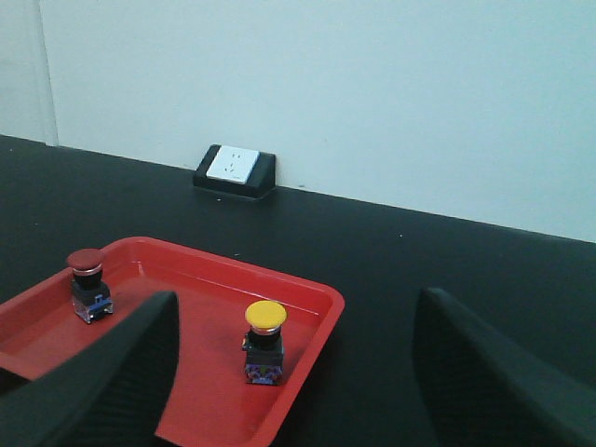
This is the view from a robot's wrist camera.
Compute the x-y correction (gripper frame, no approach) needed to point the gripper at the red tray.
left: 2.9 in, down: 9.8 in
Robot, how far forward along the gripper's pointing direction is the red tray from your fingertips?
8.8 in
